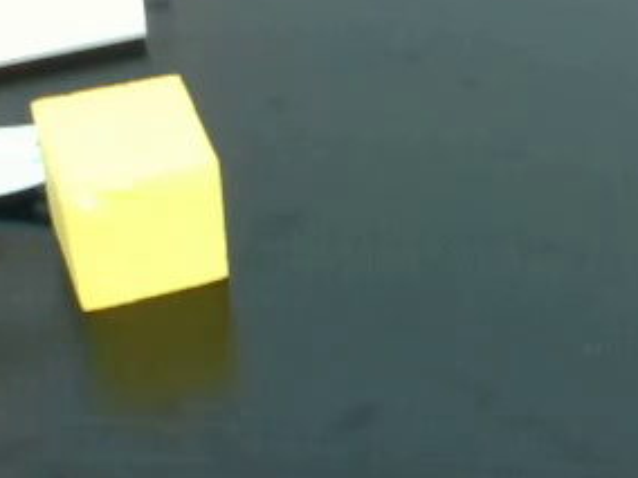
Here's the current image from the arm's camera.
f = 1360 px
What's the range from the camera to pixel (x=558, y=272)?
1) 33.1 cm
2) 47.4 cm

1

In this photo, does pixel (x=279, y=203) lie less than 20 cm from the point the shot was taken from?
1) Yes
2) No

2

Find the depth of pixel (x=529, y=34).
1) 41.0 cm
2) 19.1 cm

1

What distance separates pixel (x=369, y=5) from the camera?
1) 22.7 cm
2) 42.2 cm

2

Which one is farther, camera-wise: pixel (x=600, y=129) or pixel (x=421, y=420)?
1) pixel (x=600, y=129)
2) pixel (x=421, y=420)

1

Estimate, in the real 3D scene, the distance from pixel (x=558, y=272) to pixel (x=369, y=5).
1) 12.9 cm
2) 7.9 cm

1

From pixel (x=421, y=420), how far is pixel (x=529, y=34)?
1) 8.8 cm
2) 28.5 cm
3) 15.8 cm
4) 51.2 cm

3

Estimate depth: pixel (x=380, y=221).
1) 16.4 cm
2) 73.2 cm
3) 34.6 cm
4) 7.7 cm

3

